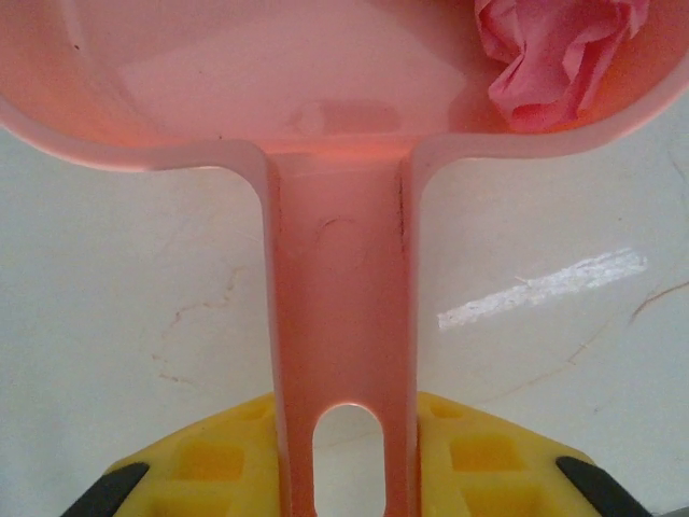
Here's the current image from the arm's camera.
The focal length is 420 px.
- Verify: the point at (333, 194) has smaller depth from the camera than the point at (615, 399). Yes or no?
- Yes
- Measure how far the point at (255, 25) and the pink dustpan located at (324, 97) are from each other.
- The distance is about 2.3 centimeters.
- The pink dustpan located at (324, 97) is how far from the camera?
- It's roughly 10.0 centimeters from the lens.
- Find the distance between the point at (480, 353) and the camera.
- I'd estimate 11.3 centimeters.
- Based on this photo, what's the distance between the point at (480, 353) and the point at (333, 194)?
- The distance is about 6.5 centimeters.
